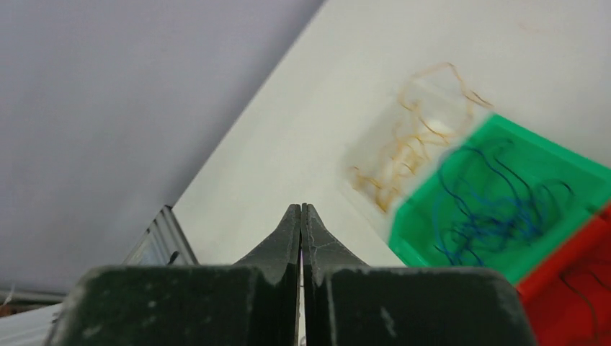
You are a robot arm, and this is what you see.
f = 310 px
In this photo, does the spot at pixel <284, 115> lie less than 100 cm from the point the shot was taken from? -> Yep.
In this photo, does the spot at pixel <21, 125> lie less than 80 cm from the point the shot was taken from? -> Yep.
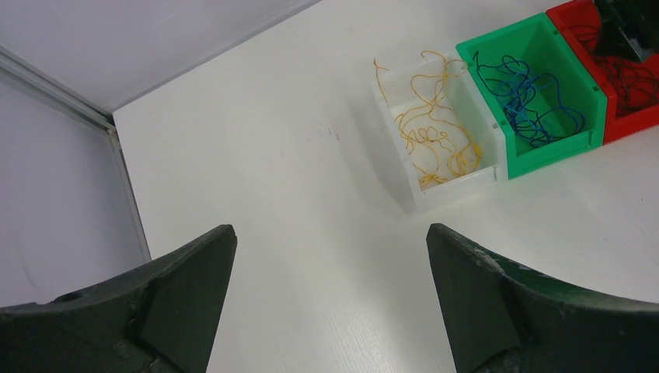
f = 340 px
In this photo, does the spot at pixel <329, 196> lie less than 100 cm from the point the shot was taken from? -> Yep.
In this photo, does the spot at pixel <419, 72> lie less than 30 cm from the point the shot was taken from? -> Nope.
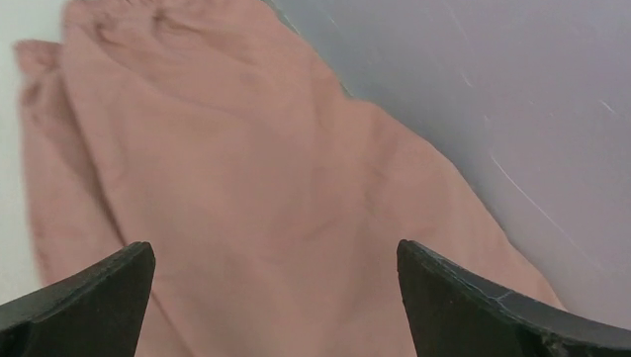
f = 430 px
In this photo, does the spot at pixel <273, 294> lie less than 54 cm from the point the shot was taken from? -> Yep.
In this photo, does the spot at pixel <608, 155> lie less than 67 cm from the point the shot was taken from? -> Yep.
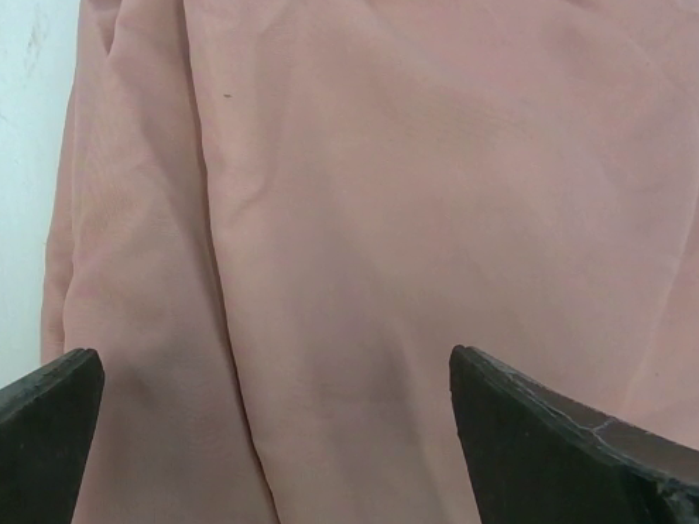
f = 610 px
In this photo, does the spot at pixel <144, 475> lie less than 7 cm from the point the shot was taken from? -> Nope.
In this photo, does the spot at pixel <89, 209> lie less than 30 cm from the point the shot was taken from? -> Yep.
